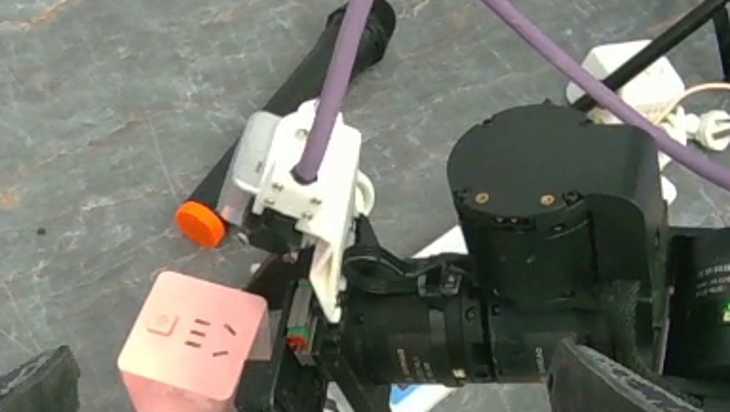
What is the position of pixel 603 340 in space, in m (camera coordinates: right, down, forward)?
(0.086, 0.049, 0.299)

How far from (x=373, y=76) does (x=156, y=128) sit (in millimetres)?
174

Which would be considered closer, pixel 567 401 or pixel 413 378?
pixel 567 401

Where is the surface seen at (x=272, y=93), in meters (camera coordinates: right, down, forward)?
(-0.069, -0.082, 0.612)

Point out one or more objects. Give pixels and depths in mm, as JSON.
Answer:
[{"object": "cube", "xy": [194, 352], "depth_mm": 389}]

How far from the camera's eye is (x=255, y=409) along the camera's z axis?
0.306m

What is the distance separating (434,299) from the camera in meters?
0.330

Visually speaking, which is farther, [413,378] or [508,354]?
[413,378]

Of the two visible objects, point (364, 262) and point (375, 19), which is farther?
point (375, 19)

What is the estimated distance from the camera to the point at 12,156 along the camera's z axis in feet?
1.745

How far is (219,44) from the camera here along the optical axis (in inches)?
24.71

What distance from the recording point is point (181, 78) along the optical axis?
600mm

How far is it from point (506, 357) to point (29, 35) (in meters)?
0.441

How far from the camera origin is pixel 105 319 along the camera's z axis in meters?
0.484

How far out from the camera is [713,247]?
31.7cm

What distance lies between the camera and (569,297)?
0.293 metres

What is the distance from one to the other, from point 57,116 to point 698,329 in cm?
43.1

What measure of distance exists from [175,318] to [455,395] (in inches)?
7.75
